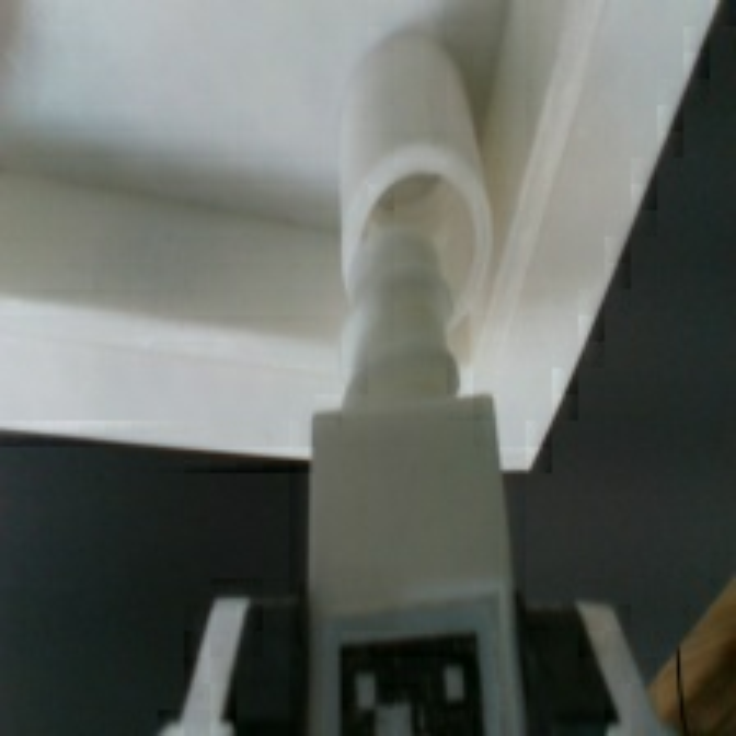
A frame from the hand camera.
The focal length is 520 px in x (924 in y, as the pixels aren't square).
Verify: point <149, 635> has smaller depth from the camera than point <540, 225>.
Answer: no
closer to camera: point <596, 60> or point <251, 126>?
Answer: point <596, 60>
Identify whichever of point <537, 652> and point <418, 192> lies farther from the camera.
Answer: point <418, 192>
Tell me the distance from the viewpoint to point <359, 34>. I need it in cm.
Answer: 12.3 centimeters
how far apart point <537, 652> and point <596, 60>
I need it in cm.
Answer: 6.4 centimeters
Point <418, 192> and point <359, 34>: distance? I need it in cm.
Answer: 2.6 centimeters
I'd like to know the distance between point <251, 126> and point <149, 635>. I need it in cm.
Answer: 16.5 centimeters
